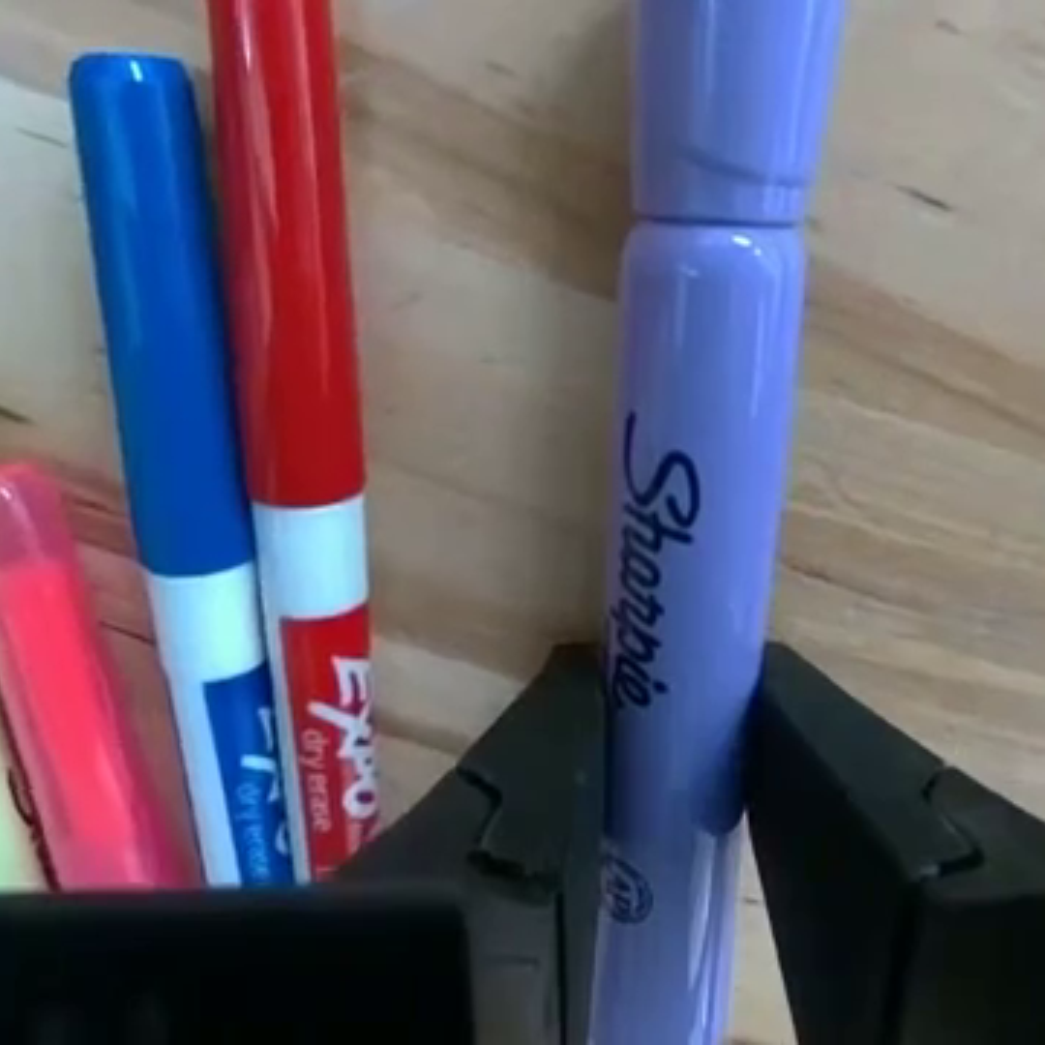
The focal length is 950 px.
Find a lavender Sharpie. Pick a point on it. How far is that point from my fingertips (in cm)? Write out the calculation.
Where the fingertips would meet: at (674, 684), depth ≈ 10.9 cm
Lavender Sharpie: at (692, 523), depth ≈ 8.4 cm
Ahead = object depth - fingertip depth = 8.4 - 10.9 = -2.5 cm
Right of the fingertips ≈ -0.1 cm
Down from the fingertips ≈ -1.8 cm
Distance = √(ahead² + right² + down²) = √((-2.5)² + (-0.1)² + (-1.8)²) = 3.1 cm
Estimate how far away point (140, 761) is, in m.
0.106
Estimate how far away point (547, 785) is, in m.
0.072
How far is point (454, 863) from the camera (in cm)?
6.1
